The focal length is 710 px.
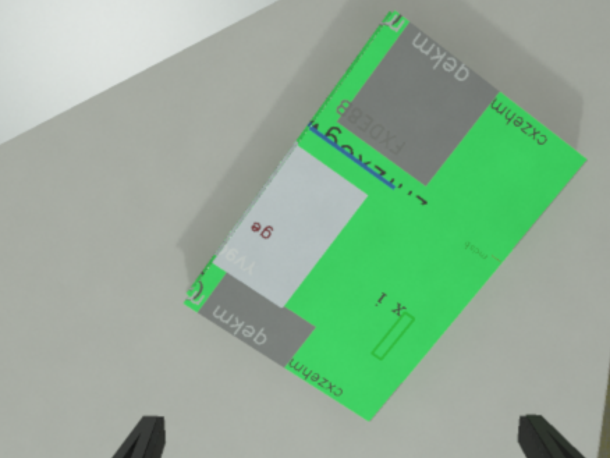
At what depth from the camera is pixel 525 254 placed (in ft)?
1.20

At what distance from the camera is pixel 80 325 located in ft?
1.19

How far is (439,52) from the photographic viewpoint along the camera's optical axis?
320mm

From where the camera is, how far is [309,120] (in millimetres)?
340

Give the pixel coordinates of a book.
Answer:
(383,219)

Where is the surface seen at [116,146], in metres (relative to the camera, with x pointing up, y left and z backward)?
(0.040, 0.091, -0.338)

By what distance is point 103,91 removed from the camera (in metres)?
0.33

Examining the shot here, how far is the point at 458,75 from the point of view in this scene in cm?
32.4

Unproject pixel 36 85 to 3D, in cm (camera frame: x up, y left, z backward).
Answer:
(6.8, 12.6, -32.8)

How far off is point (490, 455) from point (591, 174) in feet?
0.54

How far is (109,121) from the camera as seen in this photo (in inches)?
13.17

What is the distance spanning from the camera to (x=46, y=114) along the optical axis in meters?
0.33
